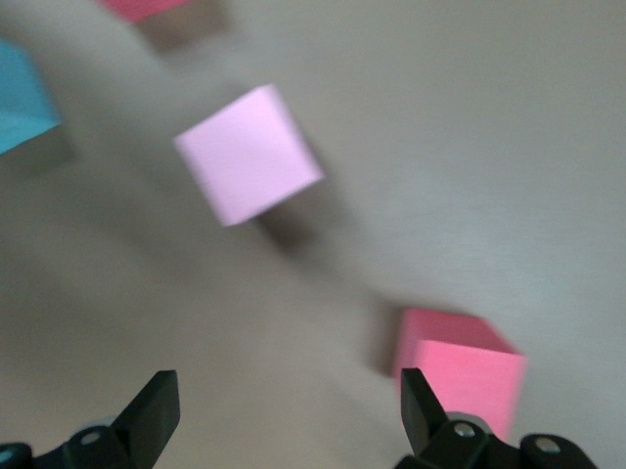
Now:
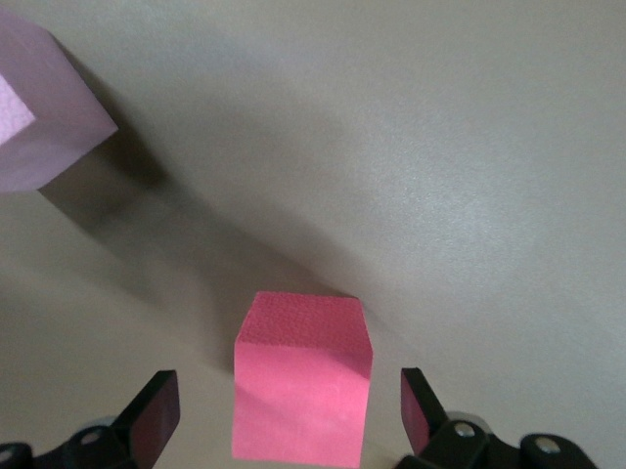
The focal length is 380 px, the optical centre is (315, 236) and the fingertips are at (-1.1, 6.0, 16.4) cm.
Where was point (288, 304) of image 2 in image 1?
[438, 318]
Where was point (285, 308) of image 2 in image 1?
[435, 321]
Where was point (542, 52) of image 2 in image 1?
out of view
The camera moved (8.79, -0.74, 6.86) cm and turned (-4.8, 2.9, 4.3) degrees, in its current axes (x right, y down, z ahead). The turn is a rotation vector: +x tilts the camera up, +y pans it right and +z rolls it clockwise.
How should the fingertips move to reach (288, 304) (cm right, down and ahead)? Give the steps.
Same point in image 1: (438, 318)
Lens distortion: small
Corrected for the turn = (438, 318) rotated by (4.8, -2.9, -4.3) degrees = (420, 276)
Disparity in x = 420 - 288 = 132 px
Pixels from centre = 420 - 315 = 105 px
Depth = (focal length * move right - pixels from centre * move ahead) / disparity = (380 * 8.79 - 105 * 6.86) / 132 = (3340.2 - 720.3) / 132 = 2619.9 / 132 = 19.8 cm
Right of the camera = (x - centre x) * depth / focal length = (288 - 315) * 19.8 / 380 = -1.4 cm
Down from the camera = (y - centre y) * depth / focal length = (304 - 236) * 19.8 / 380 = 3.5 cm
Offset = (right, down, depth) - fingertips = (-1.4, 3.5, 19.8) - (-1.1, 6.0, 16.4) = (-0.3, -2.5, 3.4) cm
Is that point where the fingertips would close? no
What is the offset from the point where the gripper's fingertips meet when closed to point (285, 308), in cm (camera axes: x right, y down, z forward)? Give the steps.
Same point in image 1: (435, 321)
Lens distortion: small
Corrected for the turn = (435, 321) rotated by (4.8, -2.9, -4.3) degrees = (417, 279)
Disparity in x = 417 - 285 = 132 px
Pixels from centre = 417 - 315 = 102 px
Depth = (focal length * move right - pixels from centre * move ahead) / disparity = (380 * 8.79 - 102 * 6.86) / 132 = (3340.2 - 699.72) / 132 = 2640.48 / 132 = 20.0 cm
Right of the camera = (x - centre x) * depth / focal length = (285 - 315) * 20.0 / 380 = -1.6 cm
Down from the camera = (y - centre y) * depth / focal length = (308 - 236) * 20.0 / 380 = 3.8 cm
Offset = (right, down, depth) - fingertips = (-1.6, 3.8, 20.0) - (-1.1, 6.0, 16.4) = (-0.5, -2.2, 3.6) cm
Is that point where the fingertips would close? no
